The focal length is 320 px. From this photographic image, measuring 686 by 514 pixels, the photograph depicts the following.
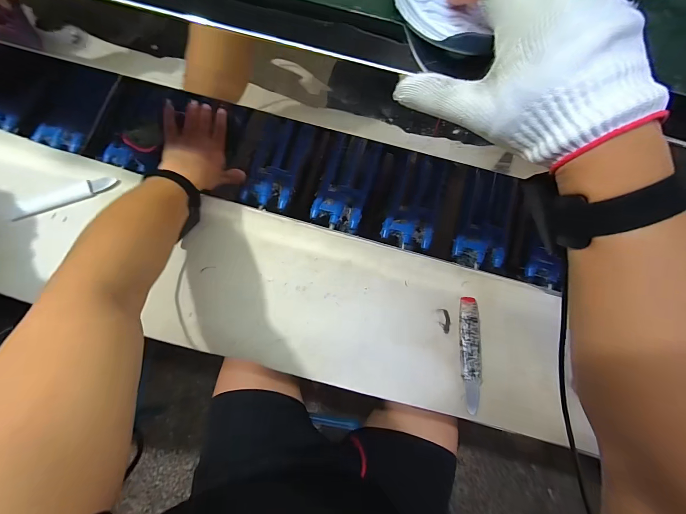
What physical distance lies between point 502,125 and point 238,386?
66.3 centimetres

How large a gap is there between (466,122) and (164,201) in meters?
0.33

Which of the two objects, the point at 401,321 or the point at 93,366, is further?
the point at 401,321

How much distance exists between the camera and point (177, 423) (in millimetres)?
1111

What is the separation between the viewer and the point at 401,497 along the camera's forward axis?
1.955 feet

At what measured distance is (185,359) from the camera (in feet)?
3.71

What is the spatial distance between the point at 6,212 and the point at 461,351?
753 mm

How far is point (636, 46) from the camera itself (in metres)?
0.19

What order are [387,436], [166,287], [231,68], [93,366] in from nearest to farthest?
1. [93,366]
2. [231,68]
3. [166,287]
4. [387,436]

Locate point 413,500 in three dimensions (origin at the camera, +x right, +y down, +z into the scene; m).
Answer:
(0.131, 0.454, 0.592)

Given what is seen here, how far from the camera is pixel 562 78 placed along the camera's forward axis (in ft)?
0.61

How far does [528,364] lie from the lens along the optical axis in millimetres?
464

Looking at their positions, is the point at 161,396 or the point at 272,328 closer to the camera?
the point at 272,328

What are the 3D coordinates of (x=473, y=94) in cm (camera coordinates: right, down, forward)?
(8.9, -11.0, 21.4)

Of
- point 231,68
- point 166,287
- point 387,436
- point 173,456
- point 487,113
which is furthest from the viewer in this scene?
point 173,456

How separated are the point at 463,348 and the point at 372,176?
1.161 feet

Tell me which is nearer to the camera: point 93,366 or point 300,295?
point 93,366

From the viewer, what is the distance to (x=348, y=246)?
0.52 m

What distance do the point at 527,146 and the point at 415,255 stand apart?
31.1 cm

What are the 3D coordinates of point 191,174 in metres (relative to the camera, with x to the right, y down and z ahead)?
(-0.215, -0.116, 0.449)

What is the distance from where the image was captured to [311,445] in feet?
2.22

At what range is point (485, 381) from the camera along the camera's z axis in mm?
502

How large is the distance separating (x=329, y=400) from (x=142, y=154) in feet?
3.09
